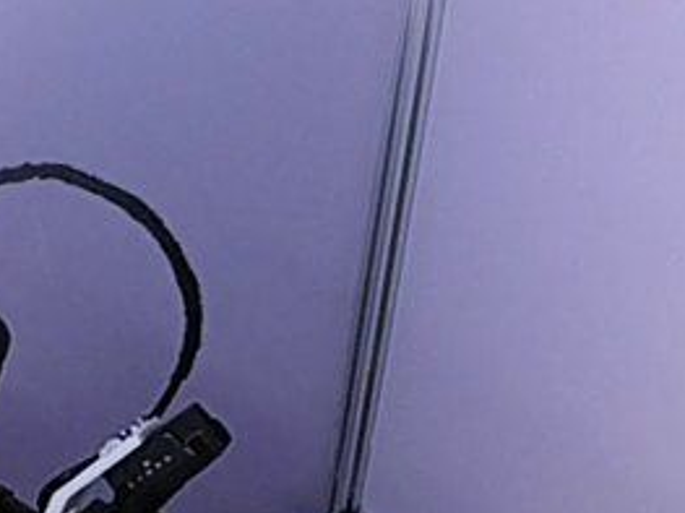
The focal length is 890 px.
[INFO] estimated depth of the surface at [35, 19]: 0.661 metres
[INFO] estimated depth of the surface at [589, 11]: 0.698 metres
[INFO] estimated depth of the surface at [277, 95]: 0.806 metres
[INFO] estimated depth of the surface at [6, 248]: 0.708 metres
[INFO] estimated depth of the surface at [157, 352]: 0.821 metres
